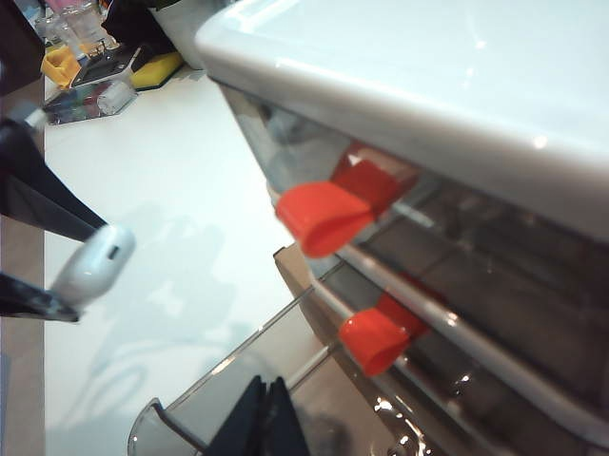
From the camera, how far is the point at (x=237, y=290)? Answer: The point at (x=237, y=290) sits about 16.0 inches away.
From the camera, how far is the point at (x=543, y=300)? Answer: The point at (x=543, y=300) sits about 2.7 inches away.
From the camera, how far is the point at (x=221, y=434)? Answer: The point at (x=221, y=434) sits about 3.2 inches away.
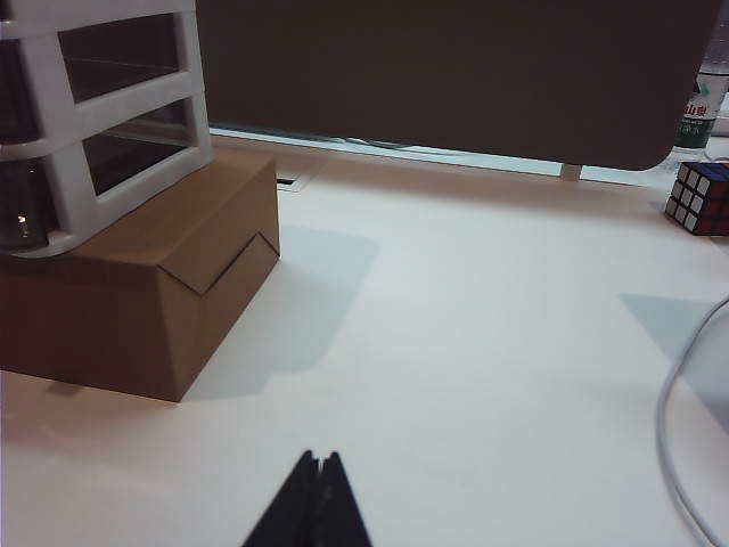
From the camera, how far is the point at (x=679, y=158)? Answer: The point at (x=679, y=158) sits about 27.2 inches away.
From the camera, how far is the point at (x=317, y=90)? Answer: The point at (x=317, y=90) sits about 26.0 inches away.
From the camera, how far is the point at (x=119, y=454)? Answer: The point at (x=119, y=454) sits about 10.5 inches away.
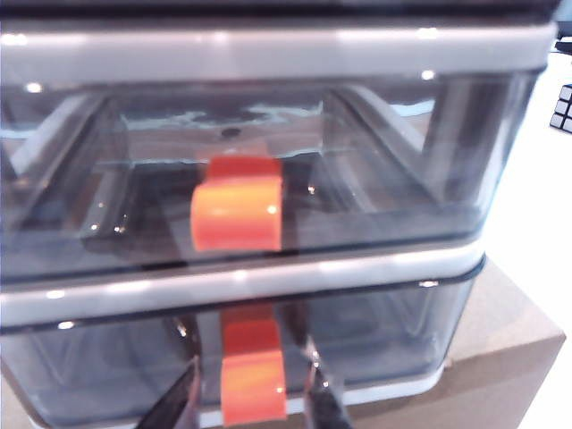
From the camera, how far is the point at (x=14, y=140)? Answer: The point at (x=14, y=140) sits about 3.0 inches away.
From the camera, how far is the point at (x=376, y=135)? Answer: The point at (x=376, y=135) sits about 3.6 inches away.
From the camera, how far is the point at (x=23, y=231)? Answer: The point at (x=23, y=231) sits about 3.4 inches away.
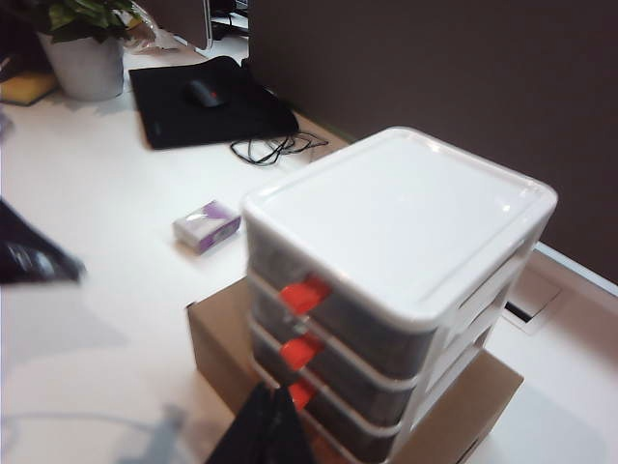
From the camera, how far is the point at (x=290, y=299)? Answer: The point at (x=290, y=299) sits about 9.1 inches away.
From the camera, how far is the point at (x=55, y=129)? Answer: The point at (x=55, y=129) sits about 32.8 inches away.
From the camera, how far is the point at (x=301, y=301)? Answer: The point at (x=301, y=301) sits about 8.9 inches away.
